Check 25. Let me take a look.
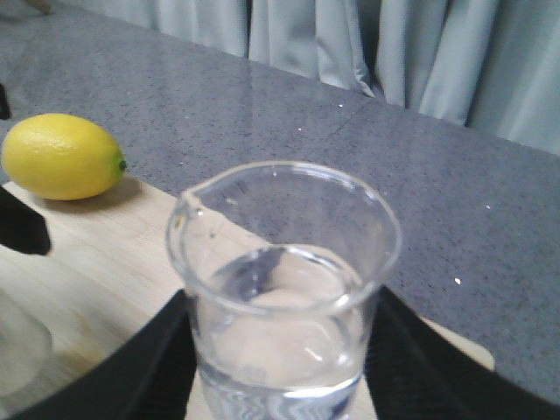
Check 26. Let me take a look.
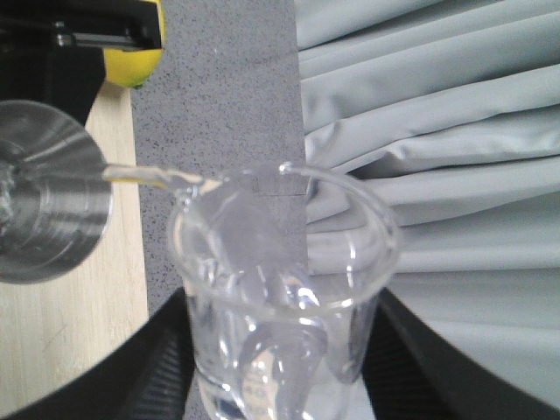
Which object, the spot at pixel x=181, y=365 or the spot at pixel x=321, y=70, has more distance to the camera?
the spot at pixel x=321, y=70
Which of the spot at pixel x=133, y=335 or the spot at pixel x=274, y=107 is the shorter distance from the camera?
the spot at pixel x=133, y=335
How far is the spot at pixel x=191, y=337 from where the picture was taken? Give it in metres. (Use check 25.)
0.104 m
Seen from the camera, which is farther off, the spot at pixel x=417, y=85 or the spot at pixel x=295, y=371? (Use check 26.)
the spot at pixel x=417, y=85
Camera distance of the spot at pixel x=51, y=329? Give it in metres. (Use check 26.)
0.258 m
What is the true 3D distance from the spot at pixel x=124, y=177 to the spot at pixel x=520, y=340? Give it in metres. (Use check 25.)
0.324 m
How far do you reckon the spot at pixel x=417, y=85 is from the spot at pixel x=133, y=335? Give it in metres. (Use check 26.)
0.534 m
